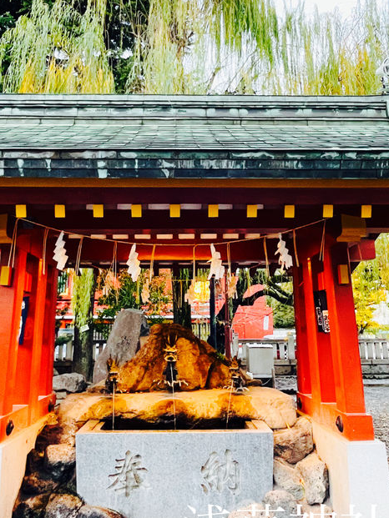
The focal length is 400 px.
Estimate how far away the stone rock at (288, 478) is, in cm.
362.9
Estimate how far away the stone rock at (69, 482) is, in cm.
363.8
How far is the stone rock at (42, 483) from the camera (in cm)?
361.1
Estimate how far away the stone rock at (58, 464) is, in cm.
368.4
